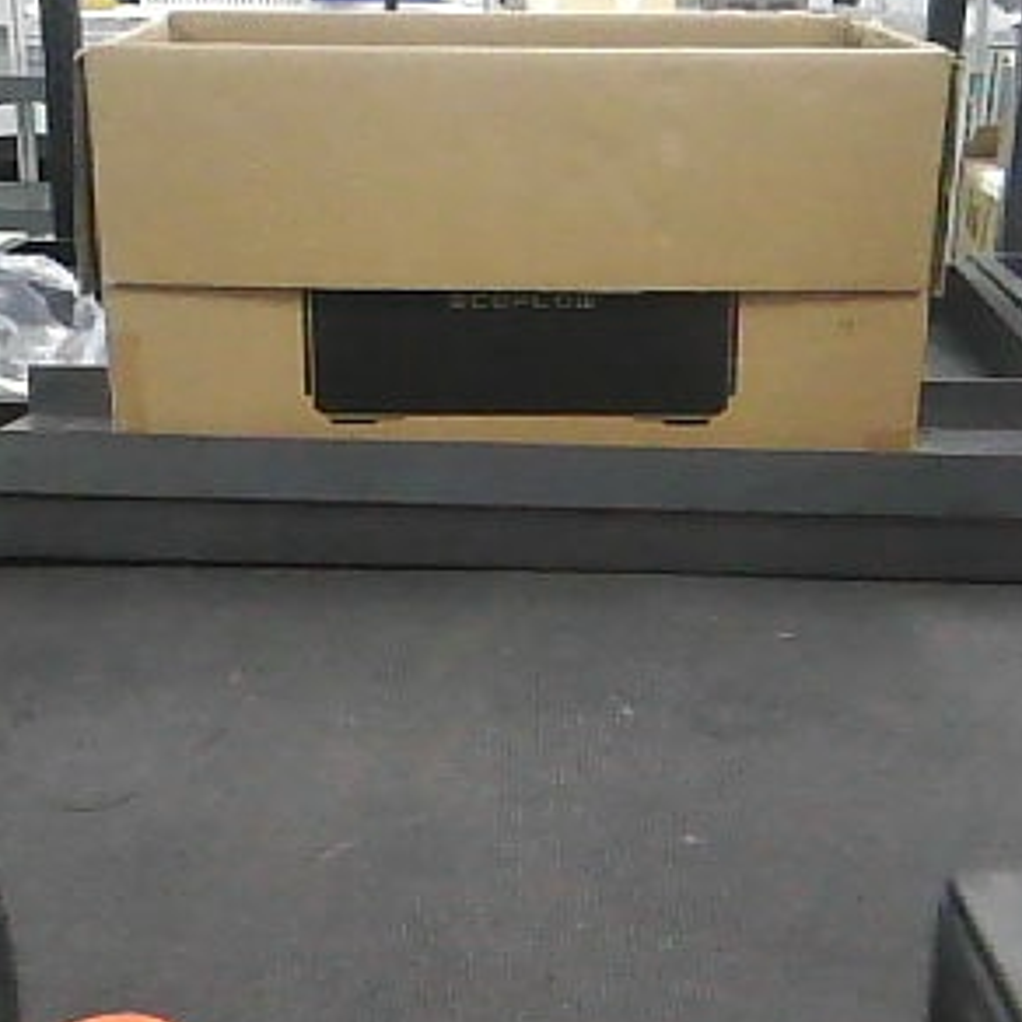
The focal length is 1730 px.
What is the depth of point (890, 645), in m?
0.910
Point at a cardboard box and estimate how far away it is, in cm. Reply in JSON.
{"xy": [348, 201], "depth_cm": 94.3}
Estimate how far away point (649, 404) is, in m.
0.993
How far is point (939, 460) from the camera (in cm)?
96.0
